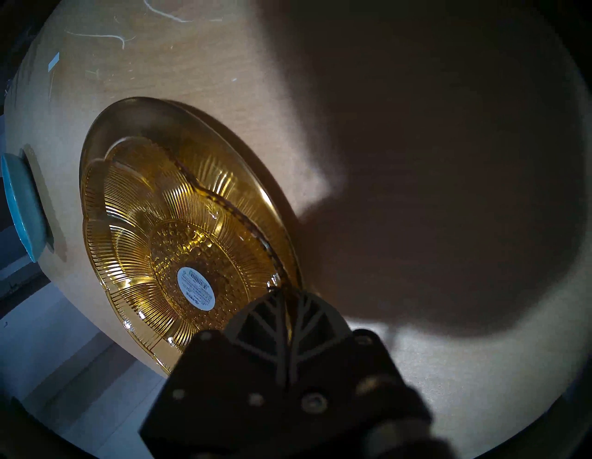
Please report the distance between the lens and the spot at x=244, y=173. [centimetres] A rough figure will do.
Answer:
11 cm
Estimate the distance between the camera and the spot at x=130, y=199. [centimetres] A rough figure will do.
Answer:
15 cm
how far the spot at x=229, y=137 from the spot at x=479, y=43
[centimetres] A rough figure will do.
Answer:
12 cm
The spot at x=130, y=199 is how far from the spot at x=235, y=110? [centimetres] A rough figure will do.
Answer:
10 cm
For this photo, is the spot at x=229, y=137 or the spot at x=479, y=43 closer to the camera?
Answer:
the spot at x=479, y=43
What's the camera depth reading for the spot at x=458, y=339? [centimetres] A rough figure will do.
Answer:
11 cm
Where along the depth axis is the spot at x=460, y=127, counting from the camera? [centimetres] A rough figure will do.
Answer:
8 cm
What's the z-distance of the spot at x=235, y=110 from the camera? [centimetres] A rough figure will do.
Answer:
11 cm
